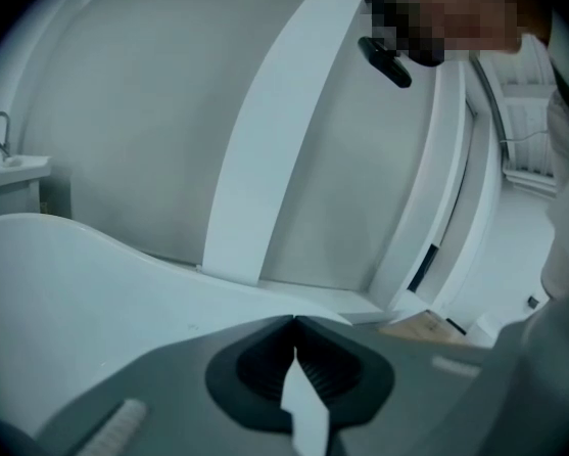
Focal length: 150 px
Query: Camera-to-pixel 297,190 range?
Result: 66.6 cm
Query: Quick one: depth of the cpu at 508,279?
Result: cpu not found
Query: For this image, determine the depth of the white pillar at 268,131.
Result: 41.4 cm
